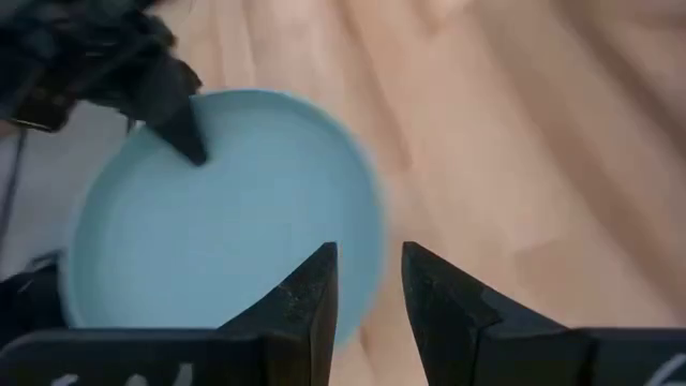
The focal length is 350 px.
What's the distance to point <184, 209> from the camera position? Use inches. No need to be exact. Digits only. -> 10
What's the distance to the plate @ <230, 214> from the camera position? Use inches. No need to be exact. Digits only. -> 10
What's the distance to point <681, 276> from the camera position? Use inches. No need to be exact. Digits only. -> 9
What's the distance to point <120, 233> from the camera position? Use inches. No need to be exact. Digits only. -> 10
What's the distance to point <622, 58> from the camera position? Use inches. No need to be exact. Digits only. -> 11
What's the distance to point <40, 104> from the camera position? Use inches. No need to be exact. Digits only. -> 9
